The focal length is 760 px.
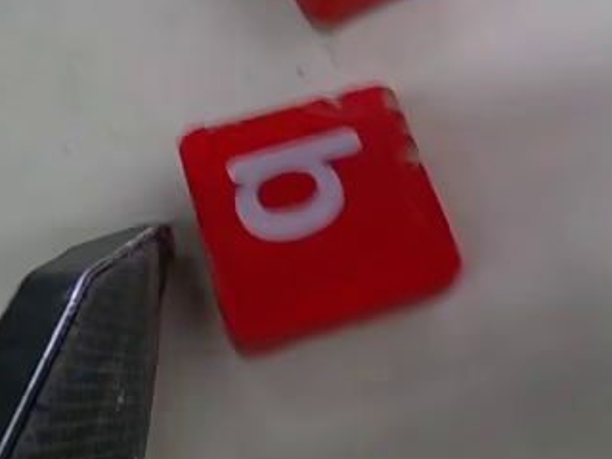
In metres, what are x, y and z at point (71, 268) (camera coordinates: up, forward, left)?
(-0.004, 0.078, 0.024)

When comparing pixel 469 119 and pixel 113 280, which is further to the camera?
pixel 469 119

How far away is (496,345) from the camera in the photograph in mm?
100

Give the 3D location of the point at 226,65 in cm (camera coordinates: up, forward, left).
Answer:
(2.5, 11.7, 1.2)

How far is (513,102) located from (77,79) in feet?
0.220

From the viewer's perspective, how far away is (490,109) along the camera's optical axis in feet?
0.373

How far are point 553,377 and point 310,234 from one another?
0.120ft

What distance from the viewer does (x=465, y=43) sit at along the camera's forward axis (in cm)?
11.8

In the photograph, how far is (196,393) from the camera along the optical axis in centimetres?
9.9

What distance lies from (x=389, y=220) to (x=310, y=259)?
0.45 inches

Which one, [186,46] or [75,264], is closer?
[75,264]

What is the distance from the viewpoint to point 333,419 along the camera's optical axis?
9.8cm

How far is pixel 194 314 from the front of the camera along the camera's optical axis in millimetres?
104

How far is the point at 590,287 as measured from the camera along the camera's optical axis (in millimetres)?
102

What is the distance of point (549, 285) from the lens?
10.3 cm

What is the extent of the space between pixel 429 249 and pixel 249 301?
24 mm

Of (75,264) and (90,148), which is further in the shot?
(90,148)

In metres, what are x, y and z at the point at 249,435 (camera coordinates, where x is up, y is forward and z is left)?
(-0.026, 0.097, 0.007)

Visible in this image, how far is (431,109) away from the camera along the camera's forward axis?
114mm

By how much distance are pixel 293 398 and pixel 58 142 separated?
0.051 metres

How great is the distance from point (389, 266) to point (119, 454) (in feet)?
0.128
